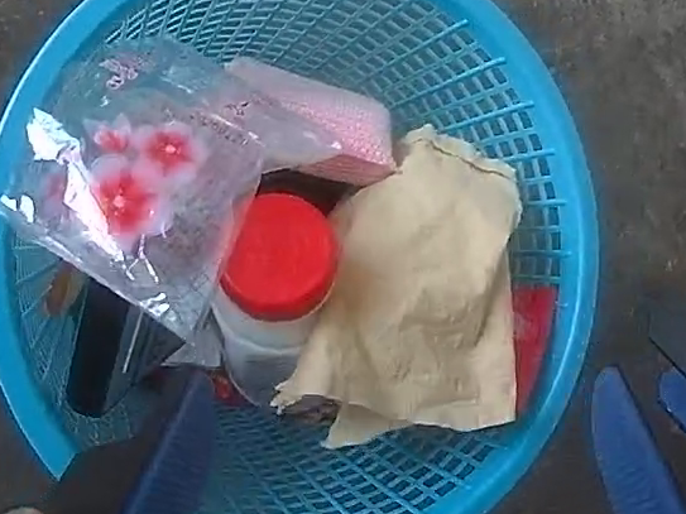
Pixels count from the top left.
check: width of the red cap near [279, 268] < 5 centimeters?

Yes.

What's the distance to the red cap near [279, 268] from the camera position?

Approximately 24.2 centimeters.

